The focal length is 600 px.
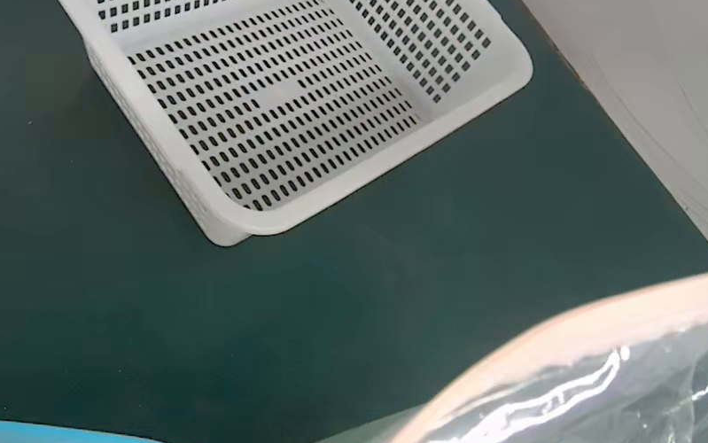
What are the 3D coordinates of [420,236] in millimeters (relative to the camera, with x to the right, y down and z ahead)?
(54, 10, 527)

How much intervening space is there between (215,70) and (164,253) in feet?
0.569

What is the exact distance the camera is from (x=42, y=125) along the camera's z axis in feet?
1.388

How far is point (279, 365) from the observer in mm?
417

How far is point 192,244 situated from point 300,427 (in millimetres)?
143

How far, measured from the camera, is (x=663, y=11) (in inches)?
29.14

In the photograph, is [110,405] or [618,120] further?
[618,120]

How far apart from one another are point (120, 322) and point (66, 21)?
0.255 m

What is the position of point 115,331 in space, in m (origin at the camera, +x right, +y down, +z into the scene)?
(-0.157, 0.067, 0.379)

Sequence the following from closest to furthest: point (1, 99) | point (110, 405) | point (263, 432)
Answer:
point (110, 405)
point (263, 432)
point (1, 99)

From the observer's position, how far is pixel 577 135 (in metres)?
0.694

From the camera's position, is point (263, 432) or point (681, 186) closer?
point (263, 432)

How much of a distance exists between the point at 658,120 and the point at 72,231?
27.53 inches

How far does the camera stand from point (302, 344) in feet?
1.418

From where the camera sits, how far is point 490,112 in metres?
0.648

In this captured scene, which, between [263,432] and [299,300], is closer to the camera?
[263,432]

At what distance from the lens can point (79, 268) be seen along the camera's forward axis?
1.273 feet

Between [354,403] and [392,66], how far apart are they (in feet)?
1.066

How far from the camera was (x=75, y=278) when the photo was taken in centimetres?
38.3

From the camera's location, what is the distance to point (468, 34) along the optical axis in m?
0.564

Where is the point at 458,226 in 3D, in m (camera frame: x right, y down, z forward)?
(0.091, 0.003, 0.550)

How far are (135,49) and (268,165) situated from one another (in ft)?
0.481

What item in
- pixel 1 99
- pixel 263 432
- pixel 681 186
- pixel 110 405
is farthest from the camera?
pixel 681 186
